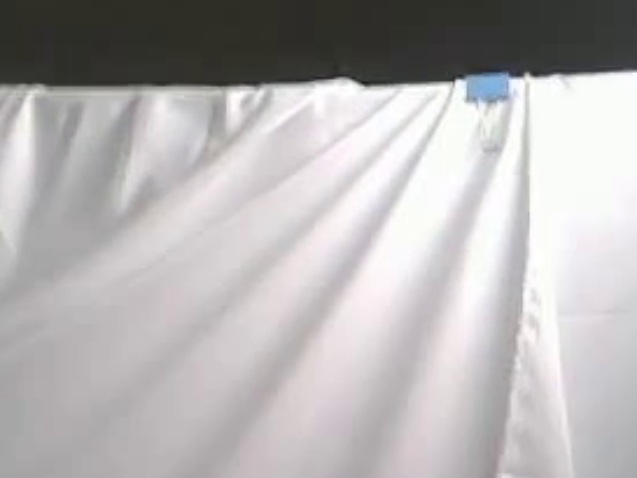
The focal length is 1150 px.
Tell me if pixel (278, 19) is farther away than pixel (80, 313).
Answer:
yep
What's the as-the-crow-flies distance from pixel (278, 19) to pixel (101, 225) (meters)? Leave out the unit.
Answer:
2.17
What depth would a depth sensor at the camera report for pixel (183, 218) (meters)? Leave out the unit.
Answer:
1.27
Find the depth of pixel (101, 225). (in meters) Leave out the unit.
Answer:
1.29
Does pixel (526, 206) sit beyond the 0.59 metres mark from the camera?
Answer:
yep
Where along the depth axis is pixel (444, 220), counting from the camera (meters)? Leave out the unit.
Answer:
1.25
